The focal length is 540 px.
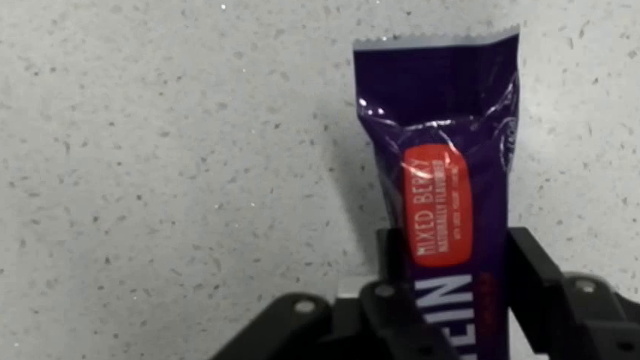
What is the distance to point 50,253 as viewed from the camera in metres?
0.22

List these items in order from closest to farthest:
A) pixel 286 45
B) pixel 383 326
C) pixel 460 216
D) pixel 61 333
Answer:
pixel 383 326 → pixel 460 216 → pixel 286 45 → pixel 61 333

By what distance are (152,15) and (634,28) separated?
0.591 feet

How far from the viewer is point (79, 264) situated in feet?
0.73

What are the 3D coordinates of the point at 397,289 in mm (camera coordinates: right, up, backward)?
(18, -26, -125)

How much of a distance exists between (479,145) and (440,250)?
0.099ft

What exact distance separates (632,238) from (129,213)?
20.4 cm

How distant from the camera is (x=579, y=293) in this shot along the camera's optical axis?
0.382ft

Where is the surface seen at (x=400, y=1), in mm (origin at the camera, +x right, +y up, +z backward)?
(30, 66, -202)

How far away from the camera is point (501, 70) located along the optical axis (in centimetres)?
14.0

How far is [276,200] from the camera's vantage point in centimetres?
21.6

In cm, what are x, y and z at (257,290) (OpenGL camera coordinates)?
(-2.5, -4.5, -22.3)

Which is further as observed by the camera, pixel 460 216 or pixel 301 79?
pixel 301 79

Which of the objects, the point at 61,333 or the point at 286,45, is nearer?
the point at 286,45

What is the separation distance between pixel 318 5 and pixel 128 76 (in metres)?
0.07

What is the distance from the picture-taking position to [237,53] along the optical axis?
206mm

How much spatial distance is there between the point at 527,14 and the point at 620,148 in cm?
6.5

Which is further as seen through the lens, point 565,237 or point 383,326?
point 565,237

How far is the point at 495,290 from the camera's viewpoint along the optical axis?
0.15 m

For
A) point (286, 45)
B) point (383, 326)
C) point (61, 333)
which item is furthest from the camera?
point (61, 333)

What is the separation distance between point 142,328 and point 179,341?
0.02m

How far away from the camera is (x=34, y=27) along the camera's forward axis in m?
0.21

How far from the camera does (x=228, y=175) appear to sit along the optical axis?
214 mm
